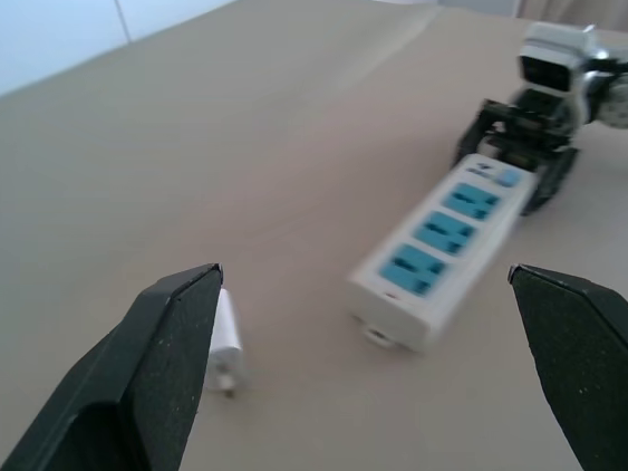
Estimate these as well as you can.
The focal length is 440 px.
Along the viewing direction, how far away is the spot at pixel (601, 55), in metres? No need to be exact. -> about 0.34 m
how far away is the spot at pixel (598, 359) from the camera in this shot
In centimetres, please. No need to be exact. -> about 7 cm
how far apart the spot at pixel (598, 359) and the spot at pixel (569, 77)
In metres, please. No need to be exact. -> about 0.32 m
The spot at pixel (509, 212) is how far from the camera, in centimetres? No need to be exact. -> about 31 cm
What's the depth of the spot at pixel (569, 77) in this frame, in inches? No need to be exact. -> about 13 in
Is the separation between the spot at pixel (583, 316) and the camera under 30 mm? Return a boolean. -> false
